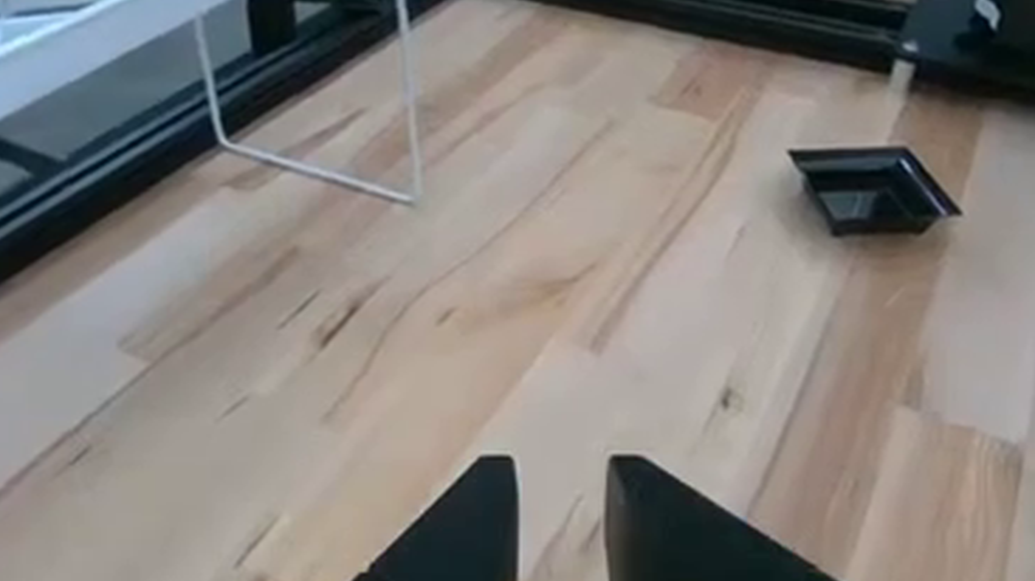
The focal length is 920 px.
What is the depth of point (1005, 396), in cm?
34.7
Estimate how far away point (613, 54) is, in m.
0.58
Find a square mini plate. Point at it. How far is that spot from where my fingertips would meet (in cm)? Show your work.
Where the fingertips would meet: at (567, 505), depth ≈ 11.0 cm
Square mini plate: at (875, 193), depth ≈ 43.7 cm
Forward = object depth − fingertip depth = 43.7 − 11.0 = 32.7 cm
Right of the fingertips ≈ 17.8 cm
Down from the fingertips ≈ -9.2 cm
Straight-line distance = √(forward² + right² + down²) = √(32.7² + 17.8² + (-9.2)²) = 38.4 cm
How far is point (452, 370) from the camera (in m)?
0.36
